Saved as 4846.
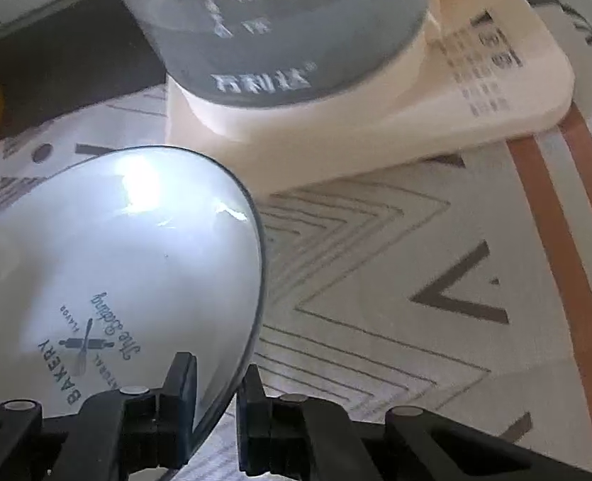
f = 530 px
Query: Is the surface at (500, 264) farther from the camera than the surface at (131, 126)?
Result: Nope.
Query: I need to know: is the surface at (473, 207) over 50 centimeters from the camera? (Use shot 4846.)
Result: Nope.
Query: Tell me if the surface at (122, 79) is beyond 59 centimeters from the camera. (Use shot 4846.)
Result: Nope.
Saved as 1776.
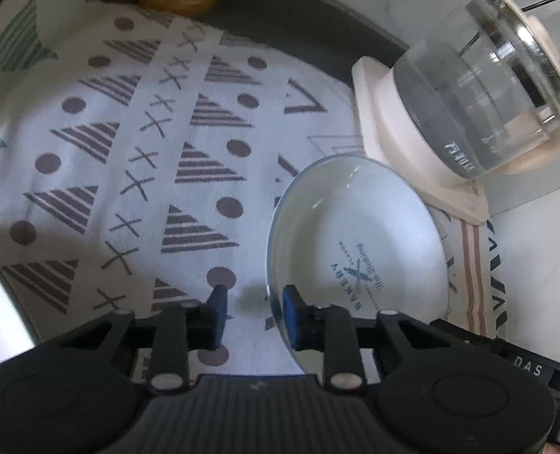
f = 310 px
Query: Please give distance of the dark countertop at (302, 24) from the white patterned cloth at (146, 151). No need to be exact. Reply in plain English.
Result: About 24 centimeters, straight-line.
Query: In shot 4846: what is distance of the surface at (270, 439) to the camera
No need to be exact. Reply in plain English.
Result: The camera is 9 centimeters from the surface at (270, 439).
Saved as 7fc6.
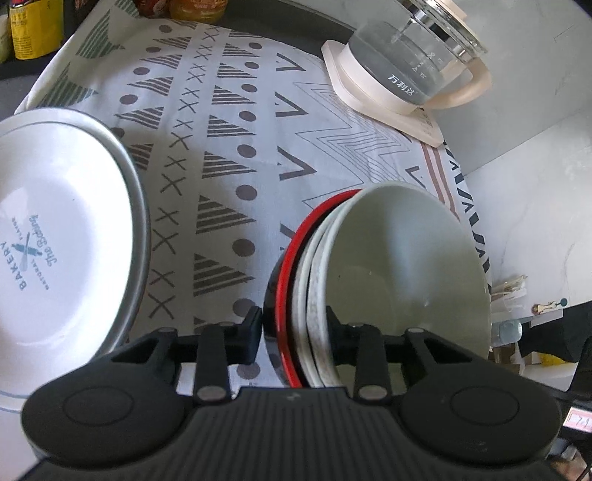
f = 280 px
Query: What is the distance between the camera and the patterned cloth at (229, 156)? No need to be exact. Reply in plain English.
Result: It's roughly 24 centimeters from the lens.
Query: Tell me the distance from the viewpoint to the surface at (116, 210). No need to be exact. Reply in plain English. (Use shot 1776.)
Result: About 16 centimeters.
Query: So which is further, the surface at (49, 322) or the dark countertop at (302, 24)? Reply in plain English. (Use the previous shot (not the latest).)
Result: I'd go with the dark countertop at (302, 24).
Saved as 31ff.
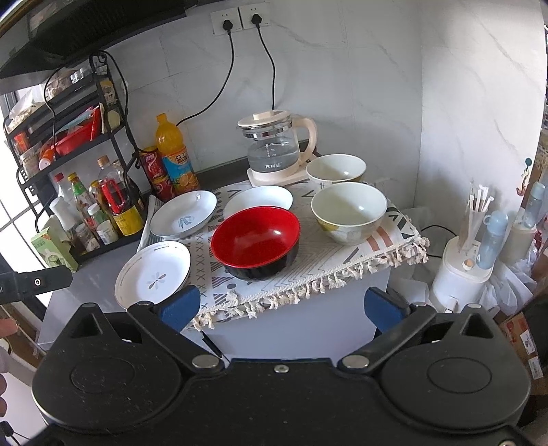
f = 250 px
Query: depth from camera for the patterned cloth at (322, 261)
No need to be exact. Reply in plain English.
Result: Around 50 centimeters.
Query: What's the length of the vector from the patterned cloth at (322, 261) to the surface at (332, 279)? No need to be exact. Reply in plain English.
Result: I'd say 4 centimeters.
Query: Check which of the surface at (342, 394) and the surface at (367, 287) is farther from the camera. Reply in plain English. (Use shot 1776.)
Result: Farther: the surface at (367, 287)
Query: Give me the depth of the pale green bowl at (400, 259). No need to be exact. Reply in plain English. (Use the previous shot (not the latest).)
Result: Its depth is about 20 centimeters.
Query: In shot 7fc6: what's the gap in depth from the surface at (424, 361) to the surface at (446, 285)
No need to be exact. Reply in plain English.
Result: By about 11 centimeters.
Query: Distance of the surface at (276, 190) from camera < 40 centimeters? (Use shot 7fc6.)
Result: Yep.
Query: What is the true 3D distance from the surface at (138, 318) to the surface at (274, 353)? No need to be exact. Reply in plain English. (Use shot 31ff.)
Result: About 70 centimeters apart.
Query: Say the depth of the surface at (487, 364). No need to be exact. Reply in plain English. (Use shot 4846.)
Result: 22 centimeters.
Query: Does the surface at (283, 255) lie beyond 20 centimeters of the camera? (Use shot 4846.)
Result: Yep.
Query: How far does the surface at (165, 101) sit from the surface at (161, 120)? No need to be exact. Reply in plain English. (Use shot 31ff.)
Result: Roughly 9 centimeters.
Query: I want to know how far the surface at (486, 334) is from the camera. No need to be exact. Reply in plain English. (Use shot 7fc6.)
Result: Roughly 15 centimeters from the viewpoint.
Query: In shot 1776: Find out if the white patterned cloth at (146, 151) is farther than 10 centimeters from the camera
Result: Yep.
